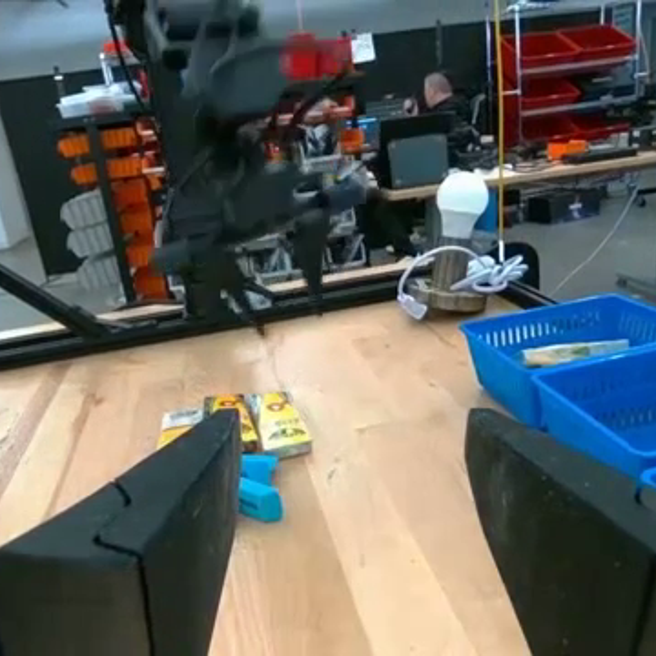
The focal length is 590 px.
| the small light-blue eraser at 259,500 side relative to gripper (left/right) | left |
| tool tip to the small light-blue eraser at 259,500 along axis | 22.2 cm |
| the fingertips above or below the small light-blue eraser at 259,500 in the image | above |
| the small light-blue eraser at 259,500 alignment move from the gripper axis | left by 3.5 cm, then down by 17.8 cm |
